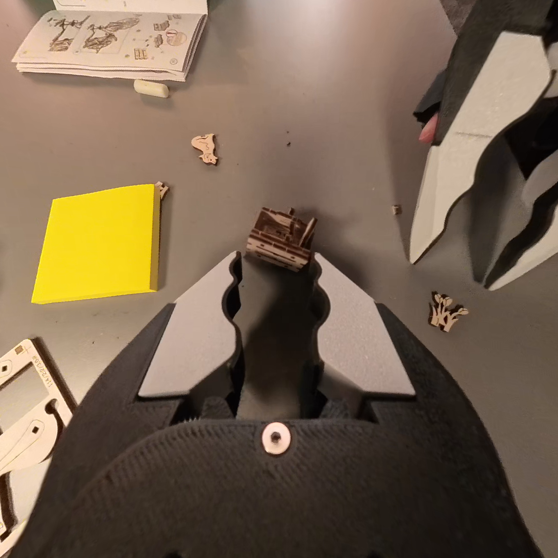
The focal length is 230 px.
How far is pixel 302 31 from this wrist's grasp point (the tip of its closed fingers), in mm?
227

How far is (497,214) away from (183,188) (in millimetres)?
220

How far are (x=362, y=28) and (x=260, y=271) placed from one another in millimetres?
249

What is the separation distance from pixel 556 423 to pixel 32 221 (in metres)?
0.351

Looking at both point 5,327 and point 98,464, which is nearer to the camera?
point 98,464

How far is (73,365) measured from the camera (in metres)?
0.143

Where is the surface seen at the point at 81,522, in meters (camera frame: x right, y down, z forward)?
(-0.033, 0.041, 0.040)

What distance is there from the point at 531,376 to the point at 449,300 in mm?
55

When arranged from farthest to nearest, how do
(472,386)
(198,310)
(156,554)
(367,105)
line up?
1. (367,105)
2. (472,386)
3. (198,310)
4. (156,554)

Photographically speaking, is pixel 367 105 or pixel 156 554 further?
pixel 367 105

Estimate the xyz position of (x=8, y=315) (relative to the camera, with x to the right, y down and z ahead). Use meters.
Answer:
(-0.178, 0.024, 0.154)

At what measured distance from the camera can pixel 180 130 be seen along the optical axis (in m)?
0.192

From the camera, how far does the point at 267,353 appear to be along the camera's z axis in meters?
0.139

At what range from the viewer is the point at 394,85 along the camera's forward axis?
0.636 feet

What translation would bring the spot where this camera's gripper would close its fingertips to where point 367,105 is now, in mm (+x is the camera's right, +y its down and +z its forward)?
(71, -125, 37)

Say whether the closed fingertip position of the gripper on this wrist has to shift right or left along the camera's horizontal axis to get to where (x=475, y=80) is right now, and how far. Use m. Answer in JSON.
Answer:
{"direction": "right", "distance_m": 0.083}

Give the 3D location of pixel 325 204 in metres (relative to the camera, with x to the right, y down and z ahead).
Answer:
(0.033, -0.053, 0.166)

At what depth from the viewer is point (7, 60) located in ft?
0.751

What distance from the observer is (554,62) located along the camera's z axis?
0.336 feet

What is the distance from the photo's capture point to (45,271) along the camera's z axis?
154mm

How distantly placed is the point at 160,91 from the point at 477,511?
0.286 m

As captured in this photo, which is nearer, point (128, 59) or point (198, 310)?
point (198, 310)

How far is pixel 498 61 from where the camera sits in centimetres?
9.4

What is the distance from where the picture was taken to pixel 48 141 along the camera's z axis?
0.196 m

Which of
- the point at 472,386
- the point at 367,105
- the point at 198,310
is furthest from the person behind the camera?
the point at 367,105

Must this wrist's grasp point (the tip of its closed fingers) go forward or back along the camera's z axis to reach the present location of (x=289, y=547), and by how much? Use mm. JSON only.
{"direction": "back", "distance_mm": 115}

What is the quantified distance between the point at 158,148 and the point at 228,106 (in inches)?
2.66
